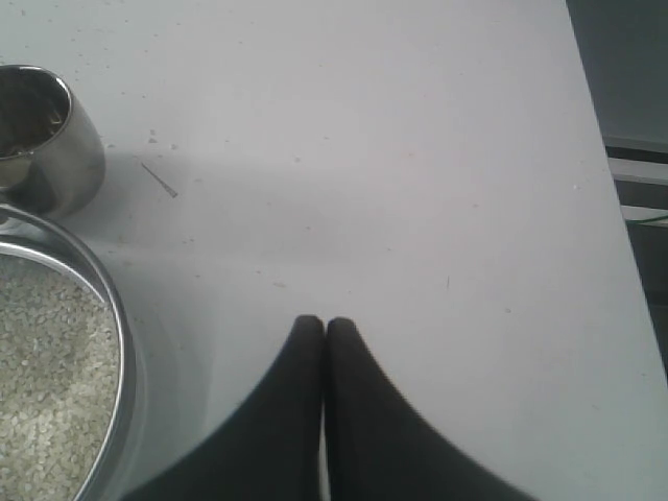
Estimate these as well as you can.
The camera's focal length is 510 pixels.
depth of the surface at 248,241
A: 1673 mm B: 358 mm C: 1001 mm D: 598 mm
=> B
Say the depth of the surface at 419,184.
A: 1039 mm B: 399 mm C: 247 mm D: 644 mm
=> B
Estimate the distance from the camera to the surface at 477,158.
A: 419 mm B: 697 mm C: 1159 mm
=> A
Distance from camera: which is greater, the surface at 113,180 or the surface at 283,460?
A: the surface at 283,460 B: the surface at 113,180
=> B
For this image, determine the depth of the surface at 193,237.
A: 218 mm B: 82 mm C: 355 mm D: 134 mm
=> C
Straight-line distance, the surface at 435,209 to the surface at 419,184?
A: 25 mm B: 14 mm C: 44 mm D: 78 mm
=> A
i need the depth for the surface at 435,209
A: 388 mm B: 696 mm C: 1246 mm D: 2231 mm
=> A
